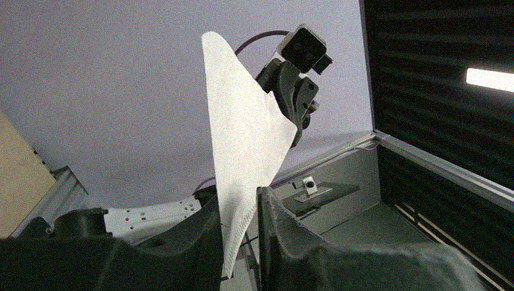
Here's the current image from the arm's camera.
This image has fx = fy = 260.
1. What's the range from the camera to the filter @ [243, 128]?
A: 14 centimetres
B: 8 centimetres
A: 14 centimetres
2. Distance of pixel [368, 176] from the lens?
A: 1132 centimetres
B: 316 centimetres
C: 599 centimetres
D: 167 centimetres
B: 316 centimetres
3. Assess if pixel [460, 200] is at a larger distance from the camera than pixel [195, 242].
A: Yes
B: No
A: Yes
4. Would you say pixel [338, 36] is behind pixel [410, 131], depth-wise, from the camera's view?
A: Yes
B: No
B: No
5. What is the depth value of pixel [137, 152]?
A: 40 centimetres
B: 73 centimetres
B: 73 centimetres
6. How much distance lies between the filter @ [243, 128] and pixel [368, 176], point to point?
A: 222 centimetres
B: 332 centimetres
B: 332 centimetres
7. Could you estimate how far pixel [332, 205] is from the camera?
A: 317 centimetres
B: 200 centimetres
A: 317 centimetres
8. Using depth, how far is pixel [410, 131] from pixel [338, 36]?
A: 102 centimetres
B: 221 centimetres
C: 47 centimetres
B: 221 centimetres
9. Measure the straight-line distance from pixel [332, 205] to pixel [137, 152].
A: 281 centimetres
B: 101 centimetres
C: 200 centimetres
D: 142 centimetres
A: 281 centimetres
